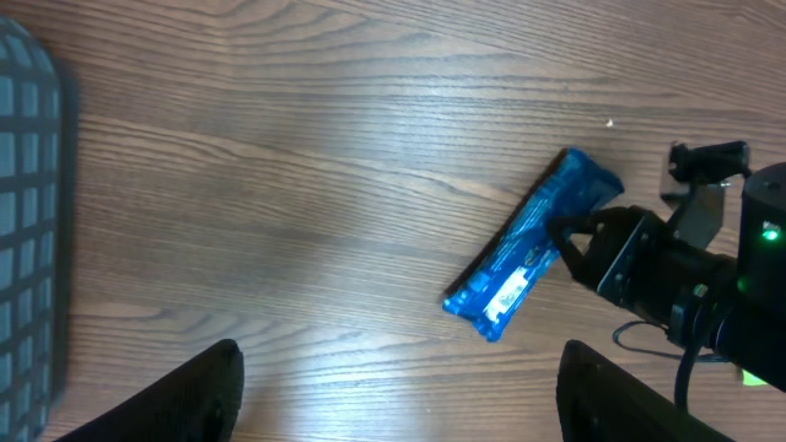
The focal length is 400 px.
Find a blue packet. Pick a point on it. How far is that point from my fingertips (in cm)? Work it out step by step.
Where the fingertips would meet: pixel (391, 363), depth ≈ 9.5 cm
Blue packet: pixel (580, 186), depth ≈ 37.1 cm
Forward = object depth − fingertip depth = 37.1 − 9.5 = 27.6 cm
Right of the fingertips ≈ 17.3 cm
Down from the fingertips ≈ -6.7 cm
Straight-line distance = √(forward² + right² + down²) = √(27.6² + 17.3² + (-6.7)²) = 33.3 cm
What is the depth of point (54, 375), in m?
0.356
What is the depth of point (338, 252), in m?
0.374
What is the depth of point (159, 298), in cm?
35.9
